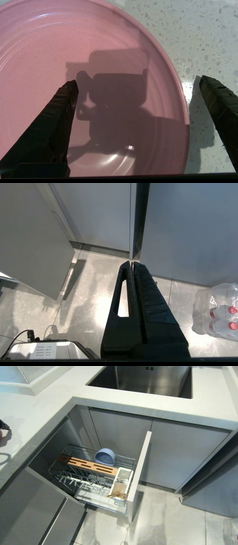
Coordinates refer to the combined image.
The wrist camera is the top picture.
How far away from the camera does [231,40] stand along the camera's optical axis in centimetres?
12.4

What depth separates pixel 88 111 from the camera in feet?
0.46

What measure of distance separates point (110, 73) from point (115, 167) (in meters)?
0.08

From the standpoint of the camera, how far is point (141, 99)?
131mm

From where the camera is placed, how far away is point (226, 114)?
0.09m

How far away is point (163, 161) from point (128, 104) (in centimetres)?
5.3

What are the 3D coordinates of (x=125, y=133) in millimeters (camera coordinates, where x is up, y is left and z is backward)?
(-37, -5, -135)

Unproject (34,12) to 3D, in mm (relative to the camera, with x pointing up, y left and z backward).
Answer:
(66, 72, -140)

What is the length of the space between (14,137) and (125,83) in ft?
0.38

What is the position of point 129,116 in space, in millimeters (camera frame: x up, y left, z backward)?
(-22, -9, -133)

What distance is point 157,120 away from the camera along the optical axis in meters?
0.13

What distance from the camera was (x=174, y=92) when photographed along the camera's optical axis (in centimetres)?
12.1

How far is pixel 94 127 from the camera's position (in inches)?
5.52

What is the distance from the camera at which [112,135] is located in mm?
137

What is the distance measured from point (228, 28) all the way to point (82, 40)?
11.9 centimetres

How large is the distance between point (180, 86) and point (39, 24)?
0.13 metres

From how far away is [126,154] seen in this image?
0.443 ft
